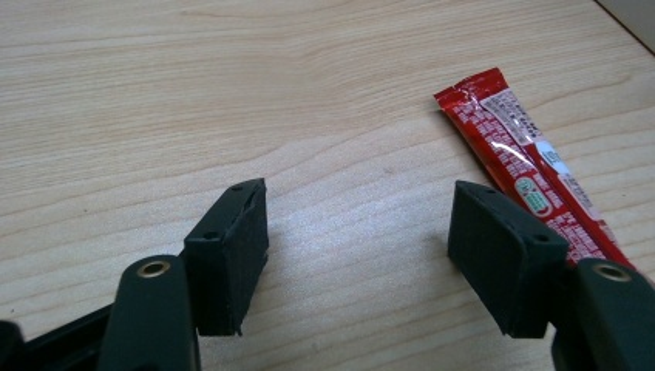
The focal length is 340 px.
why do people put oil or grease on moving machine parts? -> it cuts down friction so the parts wear less and run smoother.
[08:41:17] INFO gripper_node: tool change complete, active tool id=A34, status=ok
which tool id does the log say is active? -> the active tool id is A34.
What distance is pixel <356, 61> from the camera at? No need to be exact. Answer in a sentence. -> From the viewpoint of this photo, pixel <356, 61> is 0.15 meters away.
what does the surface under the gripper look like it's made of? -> light wood or wood-look laminate
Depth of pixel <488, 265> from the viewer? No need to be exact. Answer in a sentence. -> Seen from the camera, pixel <488, 265> lies at a depth of 0.07 meters.
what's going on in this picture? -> a black two-fingered gripper is open over a pale wood-look surface, with a slim red packet with white print lying by the right finger.
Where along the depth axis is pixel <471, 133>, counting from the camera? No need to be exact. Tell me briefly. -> Pixel <471, 133> lies at roughly 0.12 meters from the camera.
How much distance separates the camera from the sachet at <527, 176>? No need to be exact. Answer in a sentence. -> As far as I can tell, the sachet at <527, 176> is 0.11 meters from the camera.
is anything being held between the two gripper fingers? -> no, the gap is empty
